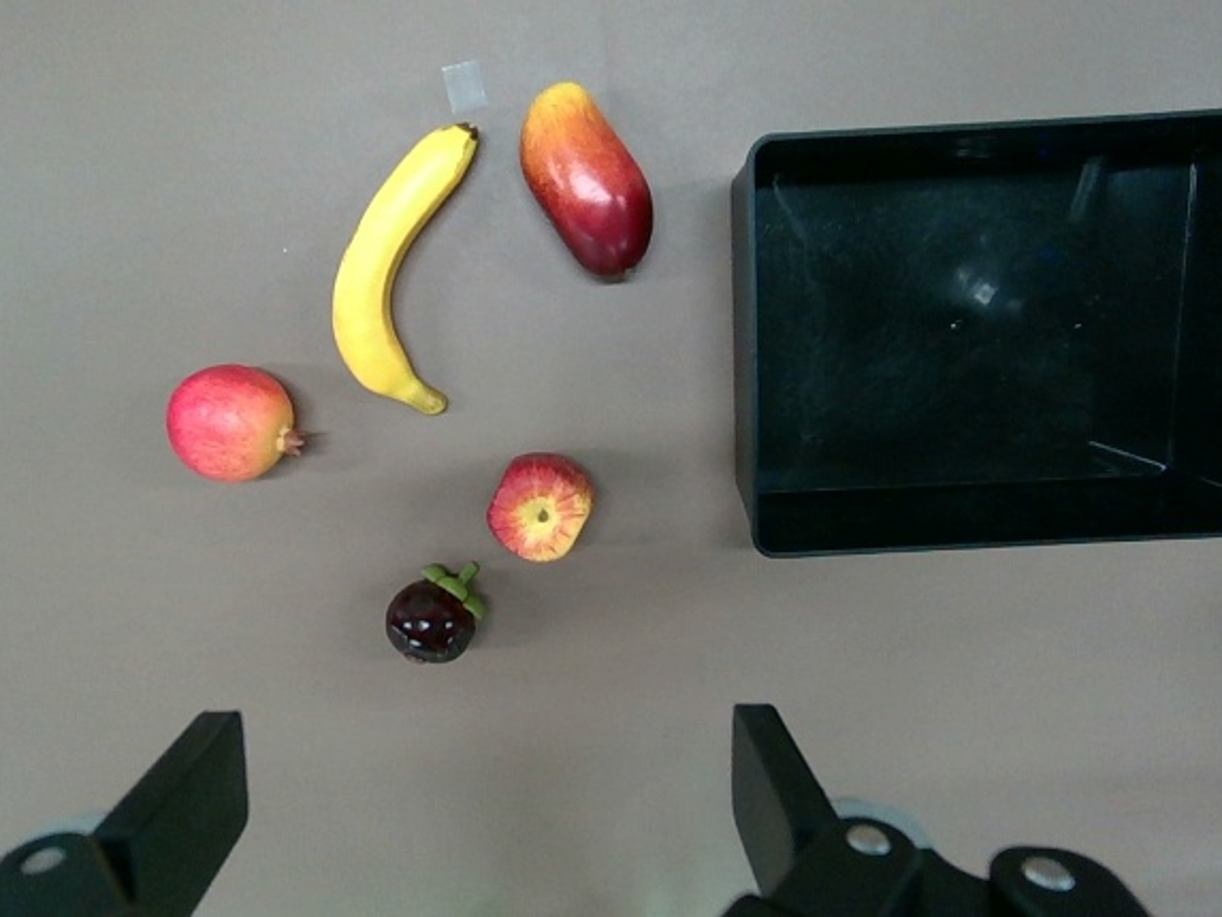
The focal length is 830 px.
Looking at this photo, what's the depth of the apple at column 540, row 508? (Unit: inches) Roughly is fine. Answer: 21 in.
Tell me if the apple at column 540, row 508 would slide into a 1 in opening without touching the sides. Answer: No
